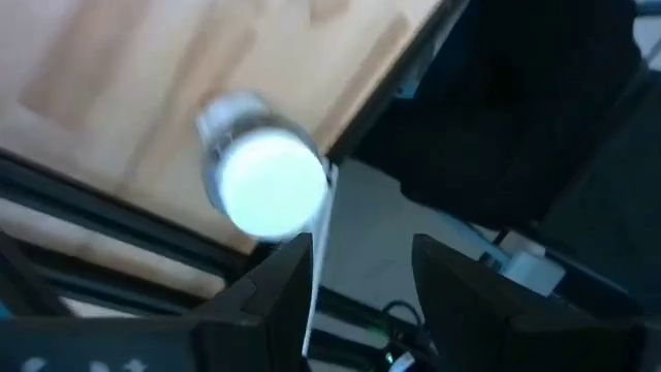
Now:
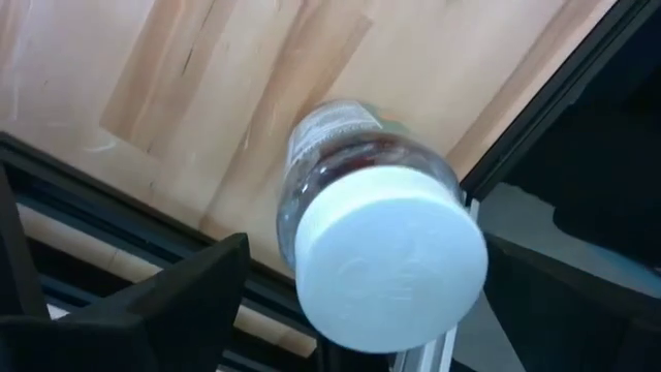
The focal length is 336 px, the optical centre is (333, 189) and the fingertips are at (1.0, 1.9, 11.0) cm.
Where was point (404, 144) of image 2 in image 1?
[282, 120]
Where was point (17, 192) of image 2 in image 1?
out of view
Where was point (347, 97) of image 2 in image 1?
[241, 88]
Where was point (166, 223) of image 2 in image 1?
[84, 189]
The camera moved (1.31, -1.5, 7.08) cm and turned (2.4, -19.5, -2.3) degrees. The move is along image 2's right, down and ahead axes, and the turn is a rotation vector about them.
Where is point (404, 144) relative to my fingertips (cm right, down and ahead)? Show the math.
Match in image 1: (282, 120)
Lens distortion: small
Without the rotation = (282, 120) rotated by (-2.4, 19.5, 2.3) degrees = (400, 135)
Disparity in y = 135 - 144 = -9 px, too small to triangulate
Depth ≈ 9.8 cm
Right of the camera = (x - centre x) * depth / focal length = (404 - 333) * 9.8 / 336 = 2.1 cm
Down from the camera = (y - centre y) * depth / focal length = (144 - 189) * 9.8 / 336 = -1.3 cm
Offset = (right, down, depth) - fingertips = (2.1, -1.3, 9.8) - (1.0, 1.9, 11.0) = (1.1, -3.2, -1.2) cm
Between the fingers? no
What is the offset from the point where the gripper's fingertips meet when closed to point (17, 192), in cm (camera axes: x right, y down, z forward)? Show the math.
Match in image 1: out of view, so can't triangulate
Depth ≈ 16.1 cm
Right of the camera ≈ -15.4 cm
Down from the camera ≈ 0.2 cm
Offset = (right, down, depth) - fingertips = (-15.4, 0.2, 16.1) - (1.0, 1.9, 11.0) = (-16.4, -1.7, 5.1) cm
Between the fingers? no
